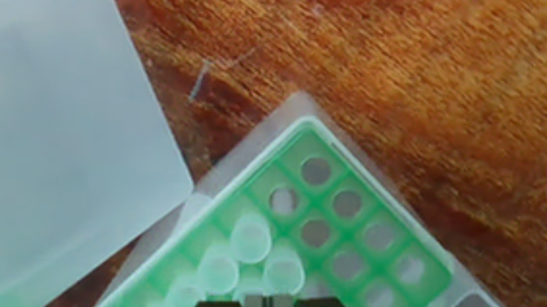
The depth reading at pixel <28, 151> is 0.359 m.
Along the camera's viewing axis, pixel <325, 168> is 0.334 m out.
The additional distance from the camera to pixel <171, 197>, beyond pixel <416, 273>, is 0.076 m.
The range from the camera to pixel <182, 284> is 0.340 m.
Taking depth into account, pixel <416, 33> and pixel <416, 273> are 0.159 m apart.
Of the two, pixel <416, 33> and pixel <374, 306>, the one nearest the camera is pixel <374, 306>.
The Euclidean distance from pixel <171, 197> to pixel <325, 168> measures 0.108 m.
